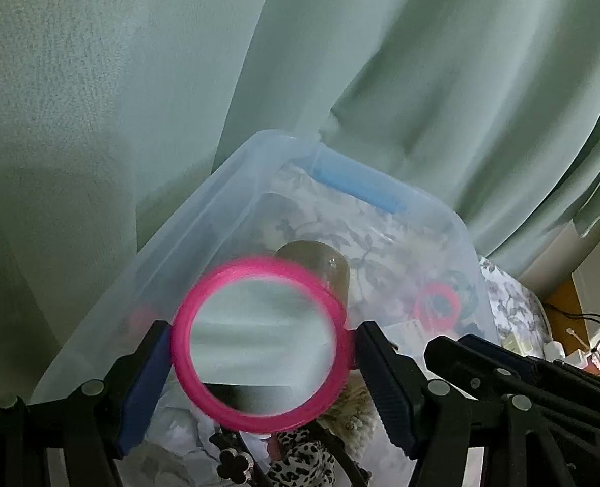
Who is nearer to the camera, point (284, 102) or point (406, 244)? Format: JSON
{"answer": "point (406, 244)"}
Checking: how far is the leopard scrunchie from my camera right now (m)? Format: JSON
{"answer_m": 0.180}
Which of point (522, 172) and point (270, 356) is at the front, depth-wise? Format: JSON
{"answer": "point (270, 356)"}
